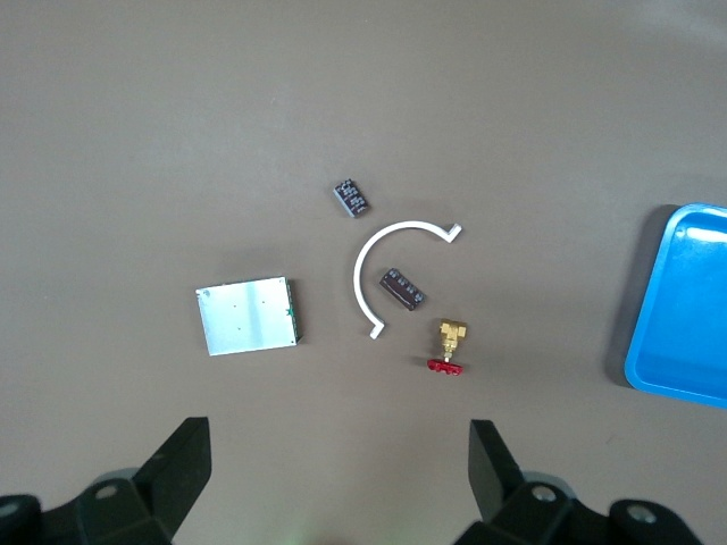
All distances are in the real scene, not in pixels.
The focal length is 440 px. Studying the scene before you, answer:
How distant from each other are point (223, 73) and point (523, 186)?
0.45 meters

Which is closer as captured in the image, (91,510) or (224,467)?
(91,510)

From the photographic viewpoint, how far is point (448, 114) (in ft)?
1.98

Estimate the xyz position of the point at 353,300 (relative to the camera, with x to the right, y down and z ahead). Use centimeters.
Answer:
(-1.9, 3.4, 64.8)

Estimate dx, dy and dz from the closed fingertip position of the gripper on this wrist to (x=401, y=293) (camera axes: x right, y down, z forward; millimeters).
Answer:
(59, -40, 457)

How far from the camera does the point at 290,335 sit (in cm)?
62.4

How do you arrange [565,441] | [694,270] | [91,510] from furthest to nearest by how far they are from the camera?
[565,441] → [694,270] → [91,510]

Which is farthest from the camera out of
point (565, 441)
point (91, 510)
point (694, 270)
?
point (565, 441)

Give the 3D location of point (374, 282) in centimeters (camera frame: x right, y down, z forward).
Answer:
(1.0, 0.7, 64.3)

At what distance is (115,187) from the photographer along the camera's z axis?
0.65 m

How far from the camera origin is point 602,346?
635 millimetres

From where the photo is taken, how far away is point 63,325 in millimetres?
680

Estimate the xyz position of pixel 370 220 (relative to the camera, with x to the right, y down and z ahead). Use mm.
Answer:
(5, -81, 631)

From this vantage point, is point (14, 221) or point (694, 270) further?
point (14, 221)

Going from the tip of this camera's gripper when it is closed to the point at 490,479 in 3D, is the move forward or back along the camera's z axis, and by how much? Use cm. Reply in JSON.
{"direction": "back", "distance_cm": 4.0}

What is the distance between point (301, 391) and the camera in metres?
0.67

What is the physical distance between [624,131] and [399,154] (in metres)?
0.31

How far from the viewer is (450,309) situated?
2.105 feet

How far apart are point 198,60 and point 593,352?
27.65 inches

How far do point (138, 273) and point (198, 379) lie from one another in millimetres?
187

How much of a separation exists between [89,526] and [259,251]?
570 millimetres

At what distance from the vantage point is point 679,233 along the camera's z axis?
0.60 m

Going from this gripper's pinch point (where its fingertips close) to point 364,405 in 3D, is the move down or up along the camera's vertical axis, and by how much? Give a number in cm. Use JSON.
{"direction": "down", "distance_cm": 13.3}

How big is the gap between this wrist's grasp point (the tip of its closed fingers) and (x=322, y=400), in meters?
0.53

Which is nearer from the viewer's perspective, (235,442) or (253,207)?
(253,207)

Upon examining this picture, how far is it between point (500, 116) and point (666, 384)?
0.44 meters

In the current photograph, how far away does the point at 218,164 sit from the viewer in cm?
63.2
